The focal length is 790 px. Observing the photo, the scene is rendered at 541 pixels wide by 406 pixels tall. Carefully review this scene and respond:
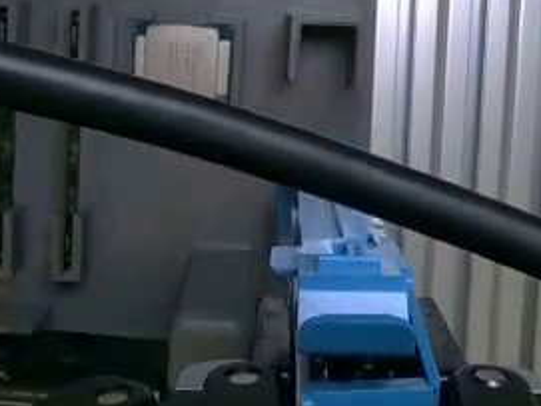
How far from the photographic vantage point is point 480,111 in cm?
43.3

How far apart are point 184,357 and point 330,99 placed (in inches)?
6.95

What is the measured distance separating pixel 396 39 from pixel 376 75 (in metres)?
0.022

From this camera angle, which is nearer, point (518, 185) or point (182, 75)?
point (182, 75)

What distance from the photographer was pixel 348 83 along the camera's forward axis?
0.417 meters

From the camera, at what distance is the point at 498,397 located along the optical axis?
111 millimetres

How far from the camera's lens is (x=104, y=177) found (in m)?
0.425

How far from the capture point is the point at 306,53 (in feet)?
1.353

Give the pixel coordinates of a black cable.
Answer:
(50, 89)

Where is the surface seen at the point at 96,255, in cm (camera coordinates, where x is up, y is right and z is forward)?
(-2.7, -9.3, 43.0)

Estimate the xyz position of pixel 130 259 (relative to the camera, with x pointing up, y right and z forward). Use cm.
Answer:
(-2.9, -7.5, 43.2)

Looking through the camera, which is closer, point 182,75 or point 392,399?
point 392,399

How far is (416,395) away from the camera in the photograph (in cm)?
11.5

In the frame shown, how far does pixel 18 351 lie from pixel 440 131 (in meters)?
0.248

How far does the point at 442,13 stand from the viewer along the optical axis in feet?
1.385

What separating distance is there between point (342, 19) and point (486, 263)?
0.161 metres

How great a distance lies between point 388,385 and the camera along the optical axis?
11.7 cm

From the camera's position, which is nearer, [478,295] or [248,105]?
[248,105]
